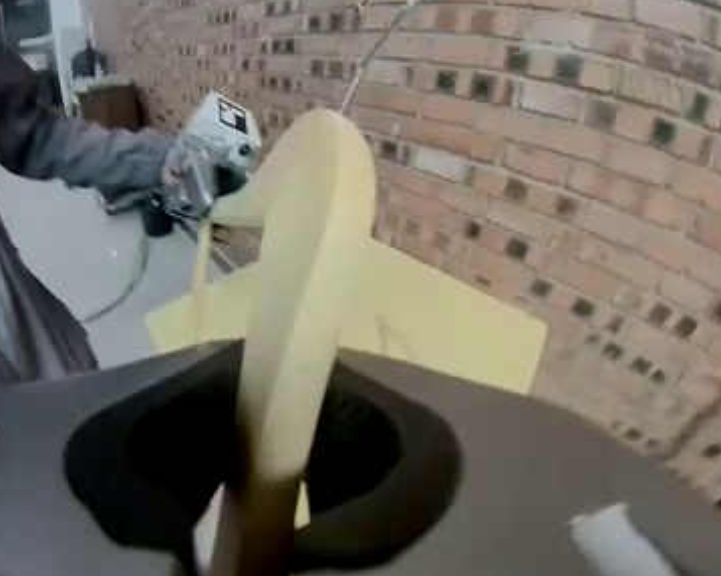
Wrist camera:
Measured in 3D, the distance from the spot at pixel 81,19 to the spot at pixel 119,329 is 4.80 m.
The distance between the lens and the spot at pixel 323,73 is 0.67 m.
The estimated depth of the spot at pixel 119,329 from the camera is 1.26 m.
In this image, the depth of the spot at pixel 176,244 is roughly 1.80 m.
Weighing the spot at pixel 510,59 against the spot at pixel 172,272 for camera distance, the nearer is the spot at pixel 510,59.
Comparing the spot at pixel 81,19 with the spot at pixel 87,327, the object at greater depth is the spot at pixel 81,19.
